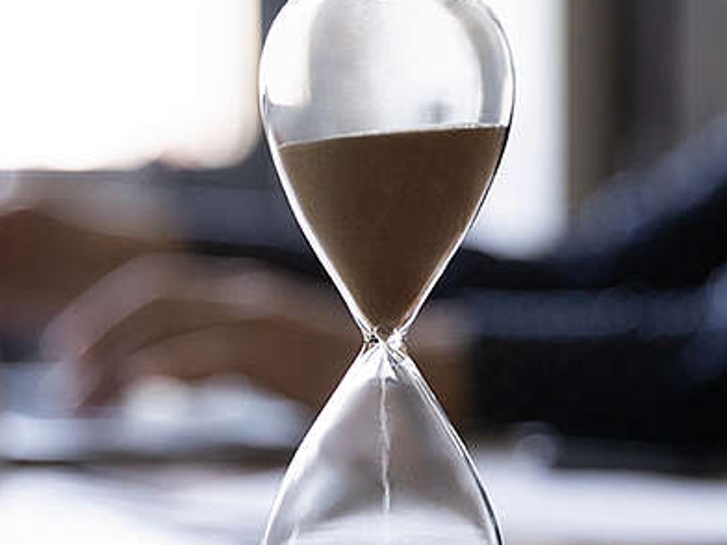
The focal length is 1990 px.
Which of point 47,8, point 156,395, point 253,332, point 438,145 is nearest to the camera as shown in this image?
point 438,145

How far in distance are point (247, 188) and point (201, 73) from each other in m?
0.19

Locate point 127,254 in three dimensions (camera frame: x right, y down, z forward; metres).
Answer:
(-0.17, -0.01, 1.46)

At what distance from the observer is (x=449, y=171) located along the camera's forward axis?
18.4 inches

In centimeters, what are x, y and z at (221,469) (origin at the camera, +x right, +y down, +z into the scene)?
(-7, 9, 93)

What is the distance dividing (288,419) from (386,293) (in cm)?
62

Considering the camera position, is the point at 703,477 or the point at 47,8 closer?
the point at 703,477

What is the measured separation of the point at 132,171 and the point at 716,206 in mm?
1387

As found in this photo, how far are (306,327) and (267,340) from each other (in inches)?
0.9

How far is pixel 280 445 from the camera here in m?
0.99

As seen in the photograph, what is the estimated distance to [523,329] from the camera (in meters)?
1.12

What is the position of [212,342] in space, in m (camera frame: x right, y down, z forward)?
(-0.08, 0.04, 1.07)

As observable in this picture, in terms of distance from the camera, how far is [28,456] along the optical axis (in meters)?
0.95

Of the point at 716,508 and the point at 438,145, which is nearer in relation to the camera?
the point at 438,145

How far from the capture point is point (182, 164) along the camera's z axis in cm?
304

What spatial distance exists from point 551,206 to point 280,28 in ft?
9.03

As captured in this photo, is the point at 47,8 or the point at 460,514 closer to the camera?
the point at 460,514

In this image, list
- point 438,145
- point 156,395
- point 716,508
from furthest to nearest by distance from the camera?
1. point 156,395
2. point 716,508
3. point 438,145

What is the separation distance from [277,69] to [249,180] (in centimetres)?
263

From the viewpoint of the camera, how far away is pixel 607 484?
865 millimetres

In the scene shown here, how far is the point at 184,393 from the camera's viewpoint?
1433 millimetres

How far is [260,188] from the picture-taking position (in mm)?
3077

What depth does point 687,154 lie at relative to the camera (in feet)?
9.93
